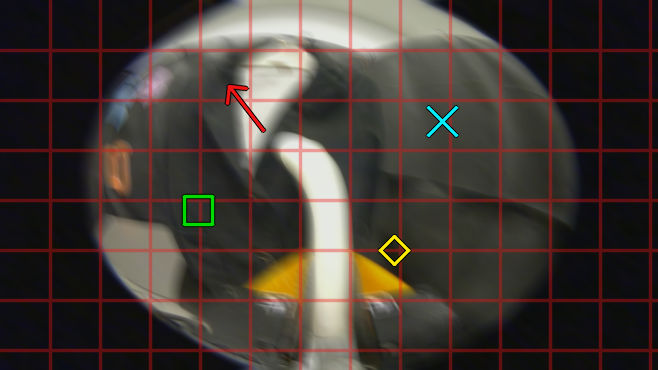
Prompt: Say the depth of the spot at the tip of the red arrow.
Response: 16.2 centimetres

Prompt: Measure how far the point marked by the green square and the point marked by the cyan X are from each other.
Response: 64.8 centimetres

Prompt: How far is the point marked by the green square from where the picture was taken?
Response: 18.3 centimetres

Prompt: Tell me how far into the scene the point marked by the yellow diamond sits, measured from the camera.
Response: 60.0 centimetres

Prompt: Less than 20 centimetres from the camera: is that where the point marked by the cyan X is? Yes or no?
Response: no

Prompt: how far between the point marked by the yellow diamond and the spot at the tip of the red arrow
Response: 75.8 centimetres

